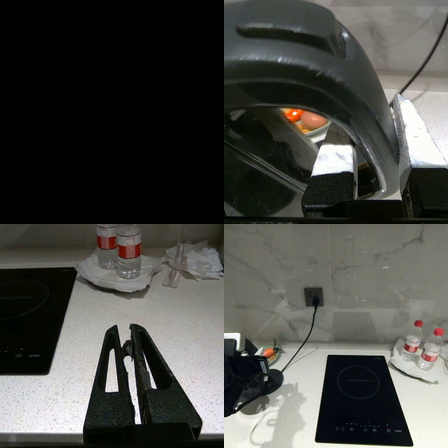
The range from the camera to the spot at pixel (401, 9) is 37.6 centimeters.
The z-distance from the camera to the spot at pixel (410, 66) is 45.3 centimeters.
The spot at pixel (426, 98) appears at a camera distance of 49.2 centimeters.
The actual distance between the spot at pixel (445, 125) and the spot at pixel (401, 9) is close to 26.6 centimeters.
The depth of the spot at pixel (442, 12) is 36.6 centimeters.
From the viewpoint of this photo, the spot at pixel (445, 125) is 43.8 centimeters away.
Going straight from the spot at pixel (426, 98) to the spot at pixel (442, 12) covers 20.2 centimeters.
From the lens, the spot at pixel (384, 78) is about 48.9 centimeters away.
